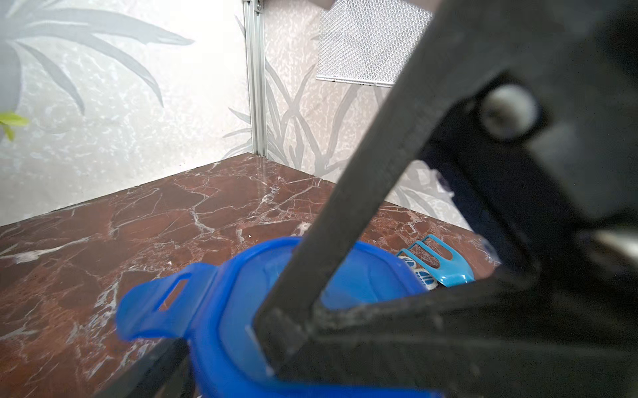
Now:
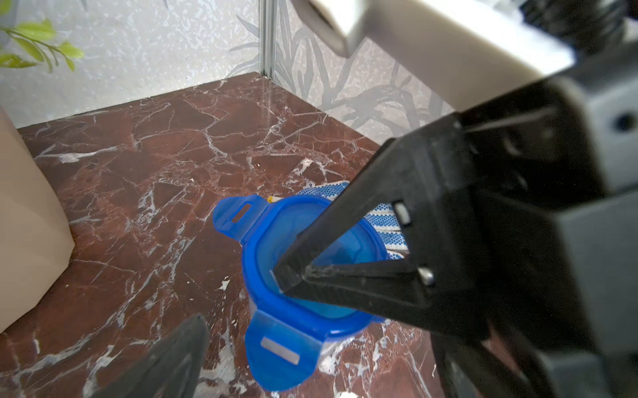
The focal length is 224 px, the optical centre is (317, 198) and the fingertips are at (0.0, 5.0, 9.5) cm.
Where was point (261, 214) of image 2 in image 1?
[210, 284]
